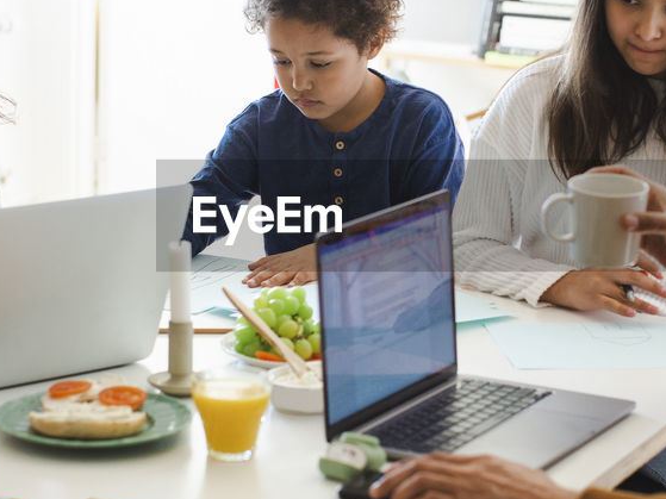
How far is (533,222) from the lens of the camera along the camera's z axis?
238 cm

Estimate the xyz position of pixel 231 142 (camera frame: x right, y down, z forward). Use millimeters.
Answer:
(-174, -185, 2633)

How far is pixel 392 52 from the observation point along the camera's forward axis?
14.2ft

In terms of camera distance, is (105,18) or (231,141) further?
(105,18)

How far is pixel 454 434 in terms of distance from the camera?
1.61 meters

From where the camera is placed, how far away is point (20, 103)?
4549 mm

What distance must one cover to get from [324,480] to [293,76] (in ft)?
3.58

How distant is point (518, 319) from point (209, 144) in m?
2.74

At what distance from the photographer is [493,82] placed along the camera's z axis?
4.42 meters

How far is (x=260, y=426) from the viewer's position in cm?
166

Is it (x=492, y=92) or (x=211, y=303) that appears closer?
(x=211, y=303)

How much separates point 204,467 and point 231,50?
3.21 meters

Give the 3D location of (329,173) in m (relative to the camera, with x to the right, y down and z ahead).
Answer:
(-0.01, -0.13, 2.57)

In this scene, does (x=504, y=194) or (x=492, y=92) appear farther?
(x=492, y=92)

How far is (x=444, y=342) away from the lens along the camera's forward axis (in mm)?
1772

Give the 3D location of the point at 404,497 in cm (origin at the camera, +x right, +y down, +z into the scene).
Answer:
(7, 23, 142)

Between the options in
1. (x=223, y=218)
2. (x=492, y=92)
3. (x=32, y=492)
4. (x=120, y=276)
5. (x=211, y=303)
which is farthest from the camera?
(x=492, y=92)

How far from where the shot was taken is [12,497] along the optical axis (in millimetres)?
1447

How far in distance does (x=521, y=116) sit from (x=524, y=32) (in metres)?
1.80

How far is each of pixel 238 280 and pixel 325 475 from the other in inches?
31.3

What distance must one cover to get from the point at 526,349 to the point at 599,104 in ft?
1.74

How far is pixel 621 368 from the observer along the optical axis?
190cm

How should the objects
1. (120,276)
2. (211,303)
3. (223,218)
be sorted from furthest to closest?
(223,218), (211,303), (120,276)
